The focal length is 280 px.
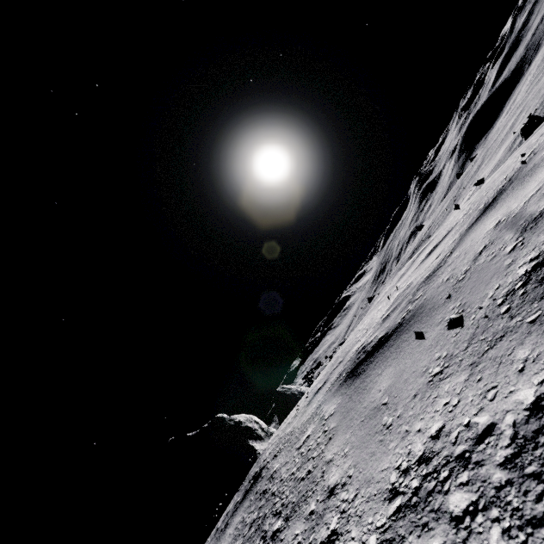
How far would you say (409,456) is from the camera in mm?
1014

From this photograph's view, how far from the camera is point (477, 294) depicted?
138 centimetres

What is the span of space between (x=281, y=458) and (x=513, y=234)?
2.77m

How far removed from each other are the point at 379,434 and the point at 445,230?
3.41 m

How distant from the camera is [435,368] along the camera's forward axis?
4.14ft

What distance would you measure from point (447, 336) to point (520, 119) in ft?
119

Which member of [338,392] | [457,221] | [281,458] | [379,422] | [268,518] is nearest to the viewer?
[379,422]

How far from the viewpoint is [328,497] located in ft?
4.45

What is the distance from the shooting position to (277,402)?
31.3 ft

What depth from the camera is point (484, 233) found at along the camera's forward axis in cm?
193

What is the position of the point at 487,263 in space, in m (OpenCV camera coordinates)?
(1.19, -0.04, 1.52)

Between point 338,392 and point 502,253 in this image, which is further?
point 338,392

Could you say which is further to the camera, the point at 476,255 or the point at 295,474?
the point at 295,474

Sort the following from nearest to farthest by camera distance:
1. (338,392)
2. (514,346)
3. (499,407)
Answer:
(499,407) < (514,346) < (338,392)

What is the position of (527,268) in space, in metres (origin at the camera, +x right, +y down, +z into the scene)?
(1.06, -0.01, 1.15)

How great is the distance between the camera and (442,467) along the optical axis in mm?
837

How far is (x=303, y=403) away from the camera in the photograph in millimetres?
3929

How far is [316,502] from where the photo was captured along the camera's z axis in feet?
4.73

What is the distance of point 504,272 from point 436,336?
0.44m

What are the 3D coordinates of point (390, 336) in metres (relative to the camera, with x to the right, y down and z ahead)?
(0.96, 0.53, 2.23)

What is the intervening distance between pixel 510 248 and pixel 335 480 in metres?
1.48

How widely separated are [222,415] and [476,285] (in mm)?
7979

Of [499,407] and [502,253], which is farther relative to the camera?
[502,253]
